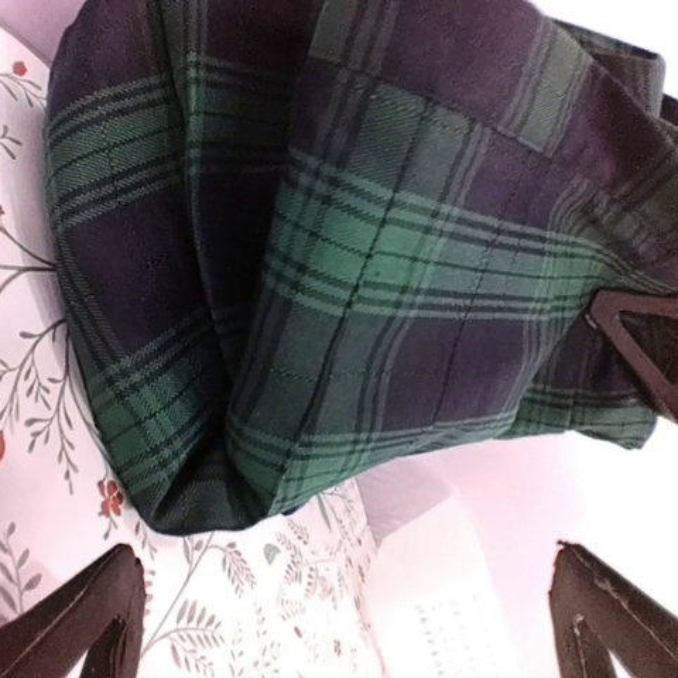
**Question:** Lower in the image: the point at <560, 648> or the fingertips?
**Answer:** The point at <560, 648>.

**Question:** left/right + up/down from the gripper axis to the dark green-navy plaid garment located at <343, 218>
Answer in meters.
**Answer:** 0.001 m to the left; 0.061 m up.

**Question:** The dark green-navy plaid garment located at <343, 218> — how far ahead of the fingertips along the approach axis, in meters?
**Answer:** 0.060 m.

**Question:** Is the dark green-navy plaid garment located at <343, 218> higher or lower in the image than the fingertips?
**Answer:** Higher.

